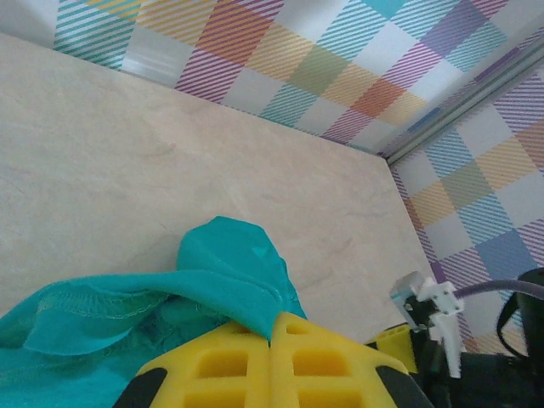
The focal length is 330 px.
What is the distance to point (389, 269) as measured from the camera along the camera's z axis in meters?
0.636

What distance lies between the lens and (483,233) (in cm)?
71.9

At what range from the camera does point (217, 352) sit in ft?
0.233

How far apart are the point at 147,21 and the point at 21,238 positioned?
0.322m

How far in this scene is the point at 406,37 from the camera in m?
0.575

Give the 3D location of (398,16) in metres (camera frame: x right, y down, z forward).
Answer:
(0.212, -0.305, 0.535)

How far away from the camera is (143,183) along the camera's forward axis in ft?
1.403

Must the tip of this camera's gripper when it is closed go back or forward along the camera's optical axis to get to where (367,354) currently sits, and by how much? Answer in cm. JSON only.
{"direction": "back", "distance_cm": 2.5}

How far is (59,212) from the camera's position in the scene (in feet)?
1.155

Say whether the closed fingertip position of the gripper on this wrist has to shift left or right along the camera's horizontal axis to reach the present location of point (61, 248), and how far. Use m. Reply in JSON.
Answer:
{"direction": "left", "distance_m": 0.210}

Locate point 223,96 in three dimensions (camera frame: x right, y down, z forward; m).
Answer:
(-0.077, -0.195, 0.599)

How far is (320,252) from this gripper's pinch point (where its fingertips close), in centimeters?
46.8

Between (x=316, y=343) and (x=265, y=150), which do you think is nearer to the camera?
(x=316, y=343)

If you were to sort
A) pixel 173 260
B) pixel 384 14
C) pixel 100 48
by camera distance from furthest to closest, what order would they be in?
pixel 384 14 > pixel 100 48 > pixel 173 260

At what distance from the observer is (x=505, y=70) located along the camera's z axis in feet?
2.254

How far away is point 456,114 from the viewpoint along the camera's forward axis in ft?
2.505

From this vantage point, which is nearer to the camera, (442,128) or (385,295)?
(385,295)

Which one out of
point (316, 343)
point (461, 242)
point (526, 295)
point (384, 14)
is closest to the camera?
point (316, 343)

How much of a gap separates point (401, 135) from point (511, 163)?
24.5cm

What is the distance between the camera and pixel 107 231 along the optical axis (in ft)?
1.218

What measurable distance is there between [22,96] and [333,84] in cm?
49.2

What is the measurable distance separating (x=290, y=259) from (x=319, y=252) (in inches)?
2.64

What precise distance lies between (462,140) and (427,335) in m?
0.640

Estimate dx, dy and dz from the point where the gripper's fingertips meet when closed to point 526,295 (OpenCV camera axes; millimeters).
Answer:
(181, 28, 138)

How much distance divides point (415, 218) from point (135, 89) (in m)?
0.703

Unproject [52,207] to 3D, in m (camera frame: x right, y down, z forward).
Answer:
(-0.227, 0.003, 0.350)

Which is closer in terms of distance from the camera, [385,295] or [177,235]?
[177,235]
